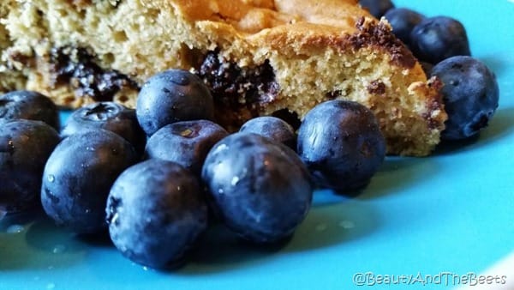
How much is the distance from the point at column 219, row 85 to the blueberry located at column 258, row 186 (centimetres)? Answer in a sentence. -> The straight-line distance between the point at column 219, row 85 and the blueberry located at column 258, row 186 is 5.0 centimetres.
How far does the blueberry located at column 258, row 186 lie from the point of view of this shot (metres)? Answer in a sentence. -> Looking through the camera, the blueberry located at column 258, row 186 is about 0.134 metres away.
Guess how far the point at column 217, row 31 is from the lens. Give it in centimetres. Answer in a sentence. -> Measured from the camera, the point at column 217, row 31 is 17.4 centimetres away.
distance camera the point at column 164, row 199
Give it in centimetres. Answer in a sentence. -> From the viewpoint of this photo, the point at column 164, row 199 is 13.3 centimetres away.
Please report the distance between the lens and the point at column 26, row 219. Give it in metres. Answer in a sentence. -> In this image, the depth of the point at column 26, row 219 is roughly 0.154 metres.
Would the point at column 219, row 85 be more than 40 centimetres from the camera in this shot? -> no
